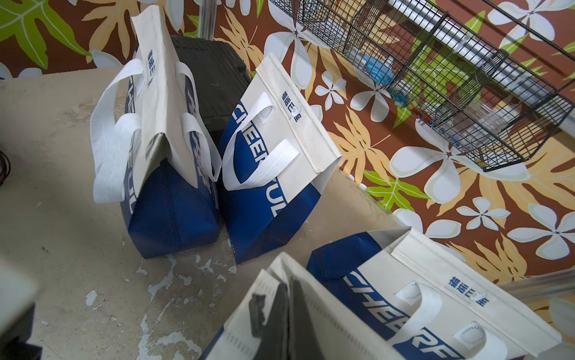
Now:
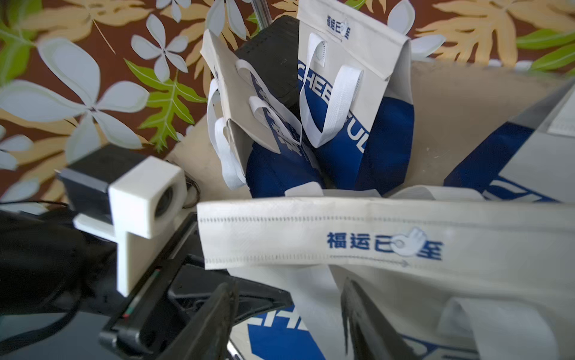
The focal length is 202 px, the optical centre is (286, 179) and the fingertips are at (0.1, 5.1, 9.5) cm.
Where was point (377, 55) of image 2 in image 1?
[316, 151]
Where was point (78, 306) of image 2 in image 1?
out of view
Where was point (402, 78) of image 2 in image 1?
[325, 176]
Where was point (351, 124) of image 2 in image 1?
[273, 187]
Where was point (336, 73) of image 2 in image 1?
[278, 142]
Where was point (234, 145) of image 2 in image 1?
[147, 159]
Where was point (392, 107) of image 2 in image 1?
[308, 190]
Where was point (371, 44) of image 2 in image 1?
[314, 140]
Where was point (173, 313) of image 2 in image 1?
out of view
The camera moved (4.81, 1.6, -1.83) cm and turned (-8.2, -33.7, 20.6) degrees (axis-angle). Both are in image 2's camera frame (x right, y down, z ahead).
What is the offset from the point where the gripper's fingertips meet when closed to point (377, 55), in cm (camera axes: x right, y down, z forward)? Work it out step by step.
Same point in image 1: (316, 151)
Lens distortion: small
With the camera's turn undone = (316, 151) rotated by (8.2, 33.7, -20.6) degrees = (445, 68)
Disparity in x = 445 − 377 = 68 px
Pixels from centre = 445 − 286 = 159 px
Depth = (focal length × move right − pixels from centre × move ahead) / disparity = (202 × 4.81 − 159 × (-1.83)) / 68 = (971.62 − (-290.97)) / 68 = 1262.59 / 68 = 18.6 cm
Right of the camera ≈ 8.4 cm
Down from the camera ≈ -10.7 cm
From the fingertips = (right, down, depth) − fingertips = (8.4, -10.7, 18.6) − (0.1, 5.1, 9.5) = (8.3, -15.8, 9.1) cm
Between the fingers? no
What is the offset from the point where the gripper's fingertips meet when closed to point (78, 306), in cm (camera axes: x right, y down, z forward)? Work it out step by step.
Same point in image 1: out of view, so can't triangulate
Depth by eye ≈ 16.1 cm
Right of the camera ≈ -16.6 cm
Down from the camera ≈ 9.5 cm
From the fingertips = (right, down, depth) − fingertips = (-16.6, 9.5, 16.1) − (0.1, 5.1, 9.5) = (-16.7, 4.4, 6.6) cm
Between the fingers? no
